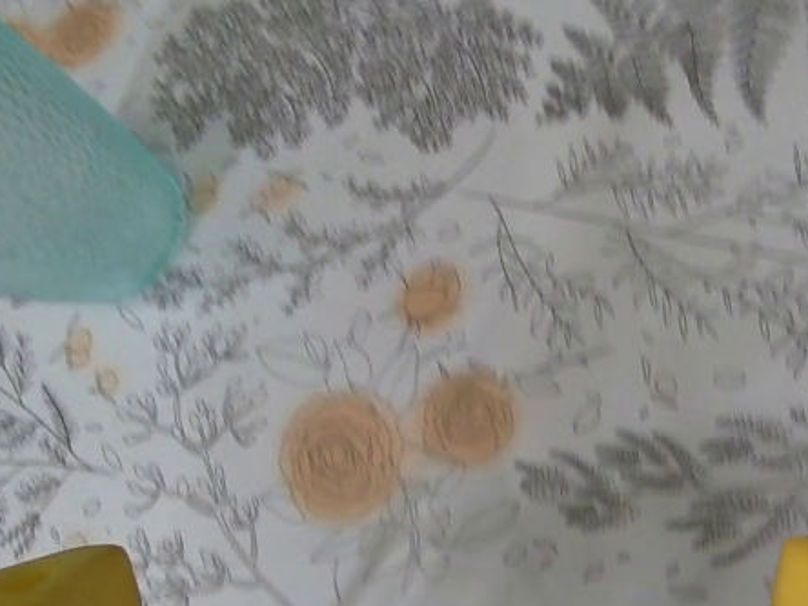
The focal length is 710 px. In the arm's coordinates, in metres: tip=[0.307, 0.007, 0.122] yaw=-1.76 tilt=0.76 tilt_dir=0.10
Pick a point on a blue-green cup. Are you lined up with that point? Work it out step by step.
Blue-green cup: at (8, 162)
Where the gripper would land if it went straight down: (557, 542)
Gap right in the picture: about -0.113 m
Gap up in the picture: about 0.088 m
Picture right, in the arm's axes = (cos(yaw), sin(yaw)) = (cos(-1.76), sin(-1.76)) = (-0.188, -0.982)
Picture up, in the arm's axes = (-sin(yaw), cos(yaw)) = (0.982, -0.188)
Move = gap right * picture right + gap up * picture up = -0.113 * (-0.188, -0.982) + 0.088 * (0.982, -0.188) = (0.108, 0.094) m
New position = tip + move = (0.307, 0.007) + (0.108, 0.094) = (0.415, 0.101) m
Length of the move = sqrt(0.108^2 + 0.094^2) = 0.143 m
Lined up (within 0.02 m)? 0.143 >= 0.02, so no
